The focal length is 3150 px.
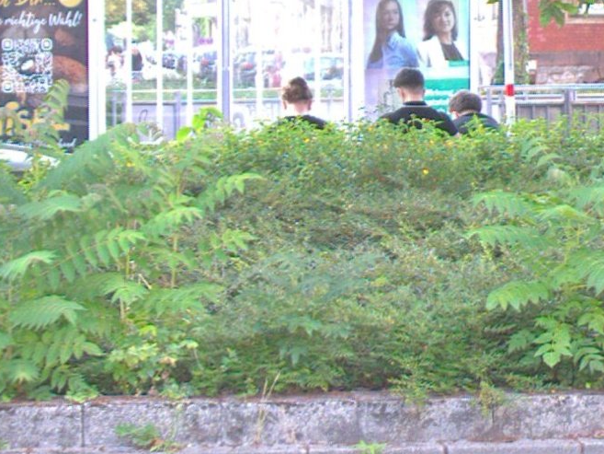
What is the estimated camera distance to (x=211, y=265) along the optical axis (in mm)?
11915

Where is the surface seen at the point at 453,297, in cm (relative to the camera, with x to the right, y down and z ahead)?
(61, 28, 1256)

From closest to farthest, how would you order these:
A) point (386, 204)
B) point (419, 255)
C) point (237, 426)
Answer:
point (237, 426), point (419, 255), point (386, 204)

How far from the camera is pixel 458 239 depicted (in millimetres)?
13780

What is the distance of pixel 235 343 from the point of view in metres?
12.0

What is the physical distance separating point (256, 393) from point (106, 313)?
2.21 feet

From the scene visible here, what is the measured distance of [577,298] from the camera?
12.1 m

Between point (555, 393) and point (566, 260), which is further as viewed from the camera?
point (566, 260)

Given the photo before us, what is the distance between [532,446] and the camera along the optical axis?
11.6 m

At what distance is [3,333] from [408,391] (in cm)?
157

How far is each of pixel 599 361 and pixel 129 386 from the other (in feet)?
5.86

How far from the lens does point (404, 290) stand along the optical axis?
1236 centimetres

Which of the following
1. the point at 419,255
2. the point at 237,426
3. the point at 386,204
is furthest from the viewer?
the point at 386,204

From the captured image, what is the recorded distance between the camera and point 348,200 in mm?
15555

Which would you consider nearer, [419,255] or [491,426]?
[491,426]

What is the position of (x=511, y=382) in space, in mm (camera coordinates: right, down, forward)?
(793, 584, 11959)

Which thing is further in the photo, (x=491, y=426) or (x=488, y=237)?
(x=488, y=237)

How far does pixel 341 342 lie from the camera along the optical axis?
39.1ft

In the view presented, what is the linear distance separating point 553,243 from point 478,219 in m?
2.58

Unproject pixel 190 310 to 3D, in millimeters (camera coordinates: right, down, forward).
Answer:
(-417, 313, 11891)

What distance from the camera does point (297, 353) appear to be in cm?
1196

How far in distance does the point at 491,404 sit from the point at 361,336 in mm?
547

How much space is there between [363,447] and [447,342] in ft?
2.02
